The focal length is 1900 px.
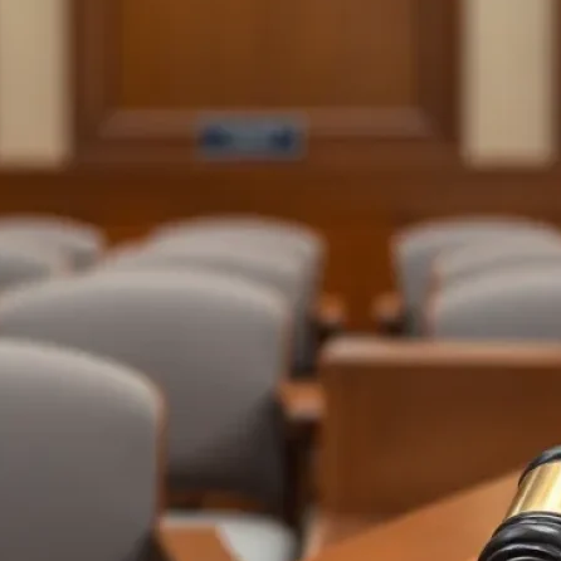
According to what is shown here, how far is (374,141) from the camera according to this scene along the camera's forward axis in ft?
24.8

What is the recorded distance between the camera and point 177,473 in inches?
119

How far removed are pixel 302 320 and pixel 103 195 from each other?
7.49 ft

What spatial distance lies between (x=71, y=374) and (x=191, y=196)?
521 centimetres

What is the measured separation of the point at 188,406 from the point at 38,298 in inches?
12.1

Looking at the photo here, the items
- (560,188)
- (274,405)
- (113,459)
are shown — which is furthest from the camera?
(560,188)

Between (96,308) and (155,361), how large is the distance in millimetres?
137

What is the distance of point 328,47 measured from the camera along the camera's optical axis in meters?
7.62

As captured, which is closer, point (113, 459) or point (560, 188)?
point (113, 459)

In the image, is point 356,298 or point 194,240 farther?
point 356,298

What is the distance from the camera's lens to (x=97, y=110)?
7.64 meters

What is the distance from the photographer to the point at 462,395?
2040 millimetres

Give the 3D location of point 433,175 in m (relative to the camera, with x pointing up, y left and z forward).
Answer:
(0.39, -0.57, 7.11)

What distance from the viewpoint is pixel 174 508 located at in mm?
3229

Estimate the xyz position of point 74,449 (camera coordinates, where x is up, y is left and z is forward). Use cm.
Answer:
(-17, 21, 195)

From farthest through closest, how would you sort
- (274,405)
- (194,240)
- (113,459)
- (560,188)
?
1. (560,188)
2. (194,240)
3. (274,405)
4. (113,459)

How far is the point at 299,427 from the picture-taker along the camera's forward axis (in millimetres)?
2962

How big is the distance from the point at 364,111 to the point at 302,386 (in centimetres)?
450

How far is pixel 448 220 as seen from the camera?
6985mm

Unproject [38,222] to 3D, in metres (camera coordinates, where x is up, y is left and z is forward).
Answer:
(0.20, 0.83, 6.51)

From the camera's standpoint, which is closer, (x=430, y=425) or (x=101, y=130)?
(x=430, y=425)

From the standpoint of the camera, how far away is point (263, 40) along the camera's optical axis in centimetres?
764

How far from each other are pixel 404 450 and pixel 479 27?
5654 millimetres
